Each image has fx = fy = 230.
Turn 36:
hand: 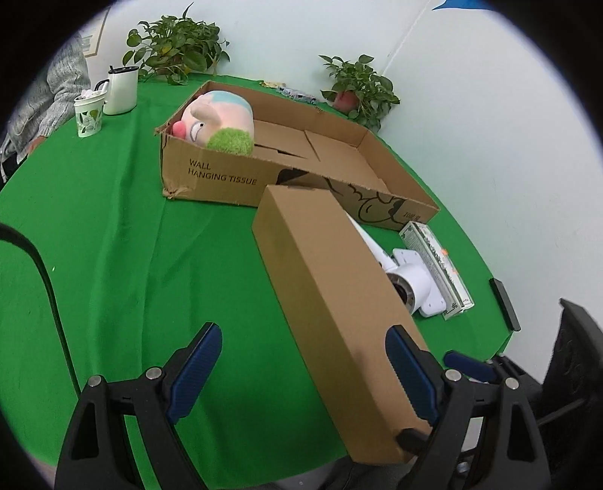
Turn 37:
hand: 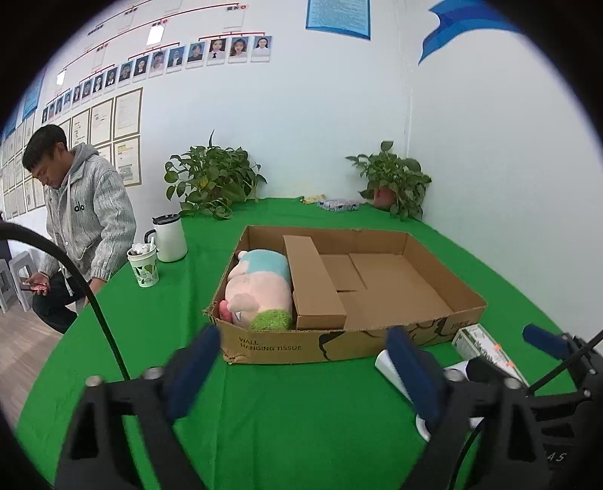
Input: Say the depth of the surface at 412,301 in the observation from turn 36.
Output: 22.2 centimetres
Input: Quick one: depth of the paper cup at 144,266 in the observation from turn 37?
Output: 41.2 centimetres
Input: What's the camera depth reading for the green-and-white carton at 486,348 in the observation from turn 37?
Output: 27.5 centimetres
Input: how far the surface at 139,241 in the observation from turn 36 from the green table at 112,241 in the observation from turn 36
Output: 3.0 centimetres
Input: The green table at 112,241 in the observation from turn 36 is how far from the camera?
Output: 16.8 centimetres
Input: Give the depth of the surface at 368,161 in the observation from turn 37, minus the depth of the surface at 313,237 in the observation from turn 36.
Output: 100.0 centimetres
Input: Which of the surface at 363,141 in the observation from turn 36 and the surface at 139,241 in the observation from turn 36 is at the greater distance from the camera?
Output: the surface at 363,141 in the observation from turn 36
